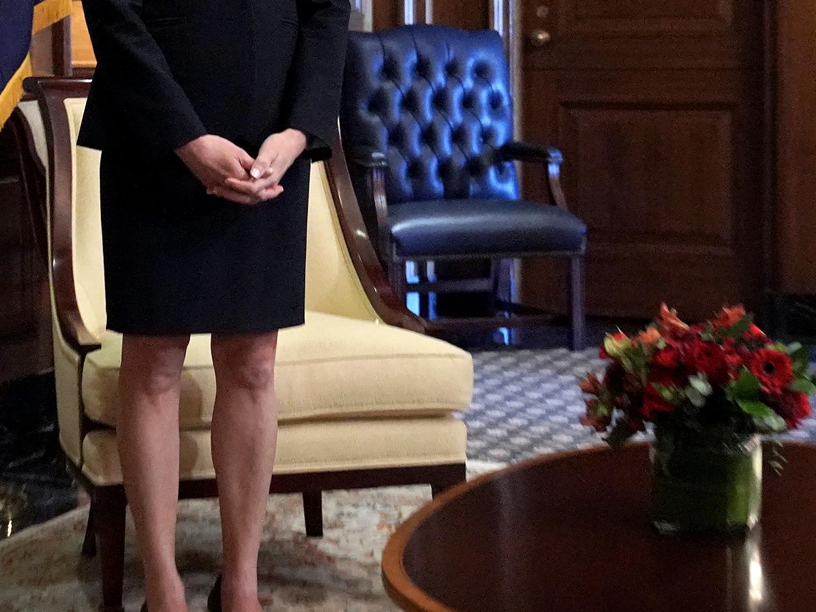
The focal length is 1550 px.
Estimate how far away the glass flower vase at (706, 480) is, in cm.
183.3
